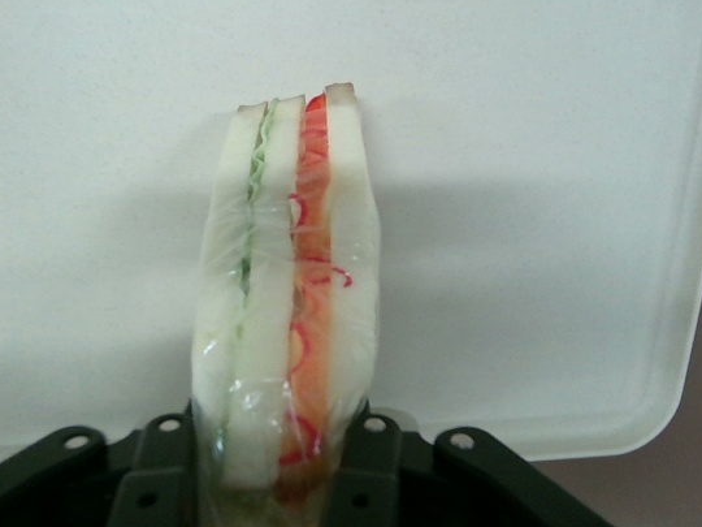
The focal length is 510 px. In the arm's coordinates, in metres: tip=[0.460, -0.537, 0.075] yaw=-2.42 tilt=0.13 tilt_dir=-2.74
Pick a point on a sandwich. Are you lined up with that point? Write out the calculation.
Sandwich: at (285, 307)
Where the gripper would land: (288, 384)
Error right in the picture ~ -0.002 m
Error up in the picture ~ 0.037 m
Picture right, in the arm's axes = (cos(yaw), sin(yaw)) = (cos(-2.42), sin(-2.42)) = (-0.751, -0.661)
Picture up, in the arm's axes = (-sin(yaw), cos(yaw)) = (0.661, -0.751)
Move = error right * picture right + error up * picture up = -0.002 * (-0.751, -0.661) + 0.037 * (0.661, -0.751) = (0.026, -0.026) m
Goal = tip + move = (0.460, -0.537) + (0.026, -0.026) = (0.486, -0.563) m
Distance to move = sqrt(0.026**2 + (-0.026)**2) = 0.037 m
Lined up (within 0.02 m)? 0.037 >= 0.02, so no
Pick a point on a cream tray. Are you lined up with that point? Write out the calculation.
Cream tray: at (531, 98)
Where the gripper would land: (288, 384)
Error right in the picture ~ 0.109 m
Error up in the picture ~ 0.092 m
Picture right, in the arm's axes = (cos(yaw), sin(yaw)) = (cos(-2.42), sin(-2.42)) = (-0.751, -0.661)
Picture up, in the arm's axes = (-sin(yaw), cos(yaw)) = (0.661, -0.751)
Move = error right * picture right + error up * picture up = 0.109 * (-0.751, -0.661) + 0.092 * (0.661, -0.751) = (-0.021, -0.141) m
Goal = tip + move = (0.460, -0.537) + (-0.021, -0.141) = (0.439, -0.678) m
Distance to move = sqrt((-0.021)**2 + (-0.141)**2) = 0.143 m
Lined up (within 0.02 m)? 0.143 >= 0.02, so no
